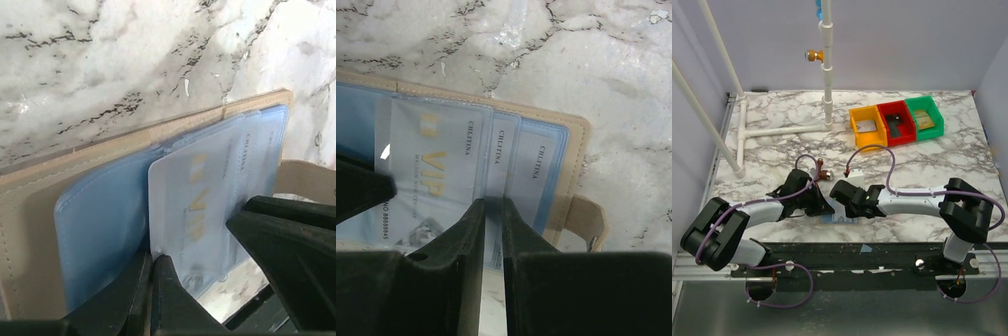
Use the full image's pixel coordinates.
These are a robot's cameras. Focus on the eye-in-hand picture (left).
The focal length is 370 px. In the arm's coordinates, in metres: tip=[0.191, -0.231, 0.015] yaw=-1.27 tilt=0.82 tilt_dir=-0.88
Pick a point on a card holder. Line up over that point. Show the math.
Card holder: at (23, 223)
Spot straight below the gripper: (137, 255)
Gap right in the picture ≈ -0.045 m
Gap up in the picture ≈ 0.041 m
Picture right, in the arm's axes = (cos(yaw), sin(yaw)) = (cos(-1.27), sin(-1.27)) = (0.296, -0.955)
Picture up, in the arm's axes = (-sin(yaw), cos(yaw)) = (0.955, 0.296)
Move = gap right * picture right + gap up * picture up = -0.045 * (0.296, -0.955) + 0.041 * (0.955, 0.296) = (0.026, 0.055) m
Goal = tip + move = (0.191, -0.231) + (0.026, 0.055) = (0.217, -0.176) m
Distance to move = sqrt(0.026^2 + 0.055^2) = 0.061 m
Lined up to begin with (within 0.02 m)? 0.061 >= 0.02, so no
